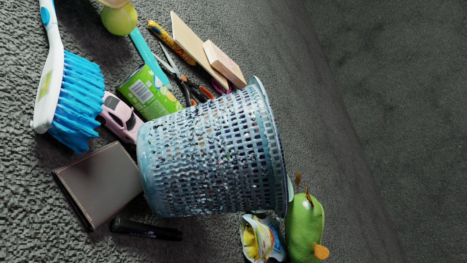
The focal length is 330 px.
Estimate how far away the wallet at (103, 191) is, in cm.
48.4
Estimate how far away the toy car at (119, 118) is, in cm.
54.9
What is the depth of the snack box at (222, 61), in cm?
94.3
